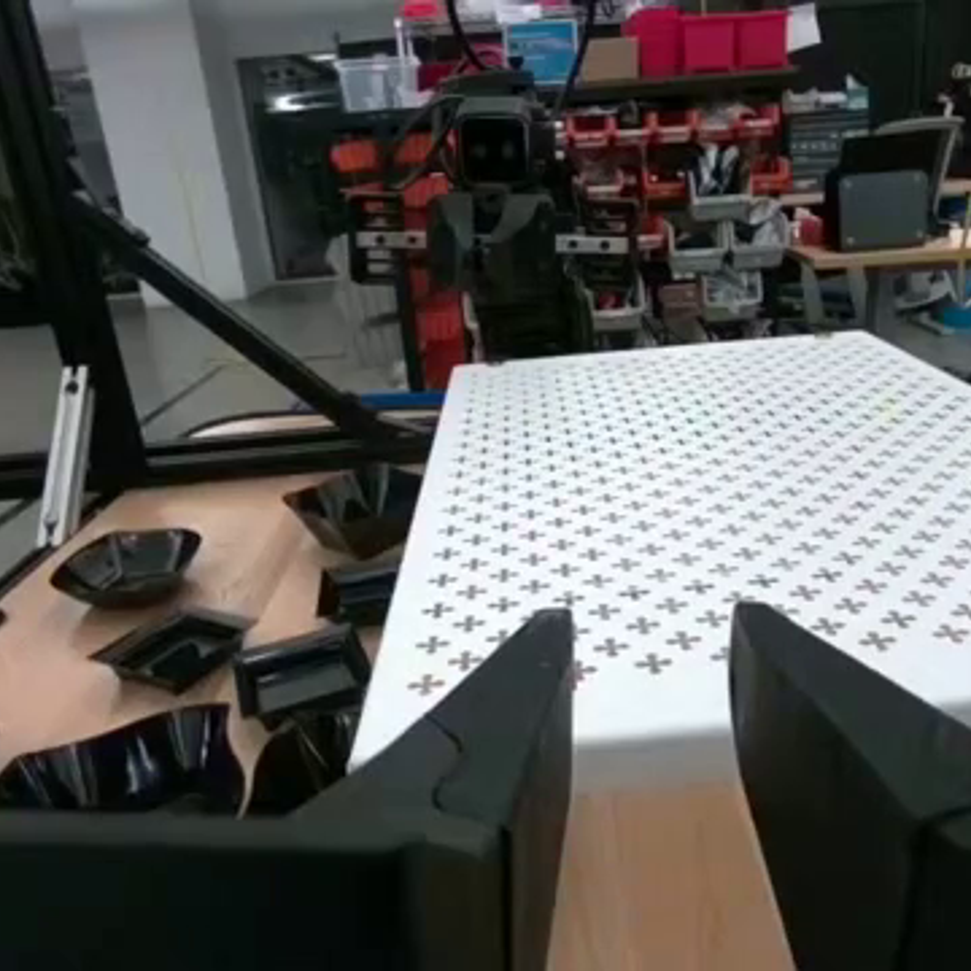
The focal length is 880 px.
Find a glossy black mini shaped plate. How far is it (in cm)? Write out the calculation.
Location: (157, 767)
Opposite edges: (17, 759), (236, 759)
Span in the image = 236 - 17 = 219 px
Real span: about 8.3 cm
Distance = focal length * real span / span in the image = 880 * 8.3 / 219 = 33.4 cm
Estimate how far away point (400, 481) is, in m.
0.614
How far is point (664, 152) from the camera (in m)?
2.155
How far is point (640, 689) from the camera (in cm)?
17.4
